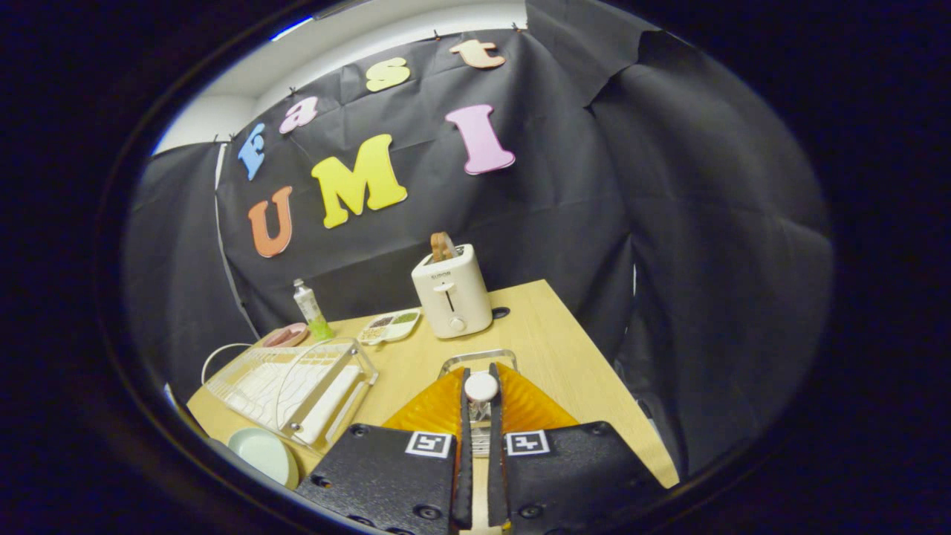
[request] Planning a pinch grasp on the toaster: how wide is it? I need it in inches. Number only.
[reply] 4.8
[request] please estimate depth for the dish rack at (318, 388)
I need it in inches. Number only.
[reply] 8.6
